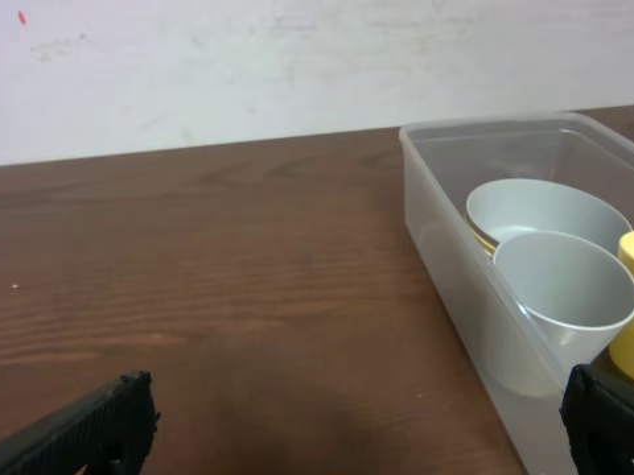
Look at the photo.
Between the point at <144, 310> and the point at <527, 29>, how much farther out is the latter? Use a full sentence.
Seen from the camera, the point at <527, 29> lies further off than the point at <144, 310> by about 20.9 centimetres.

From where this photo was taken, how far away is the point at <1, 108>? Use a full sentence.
In camera coordinates, the point at <1, 108> has a depth of 53.8 centimetres.

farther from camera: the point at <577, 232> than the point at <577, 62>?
Nope.

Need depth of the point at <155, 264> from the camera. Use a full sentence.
The point at <155, 264> lies at roughly 39.7 centimetres from the camera.

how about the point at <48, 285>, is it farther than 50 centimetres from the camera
Nope.

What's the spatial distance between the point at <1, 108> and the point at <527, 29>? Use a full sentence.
The distance of the point at <1, 108> from the point at <527, 29> is about 67.3 centimetres.

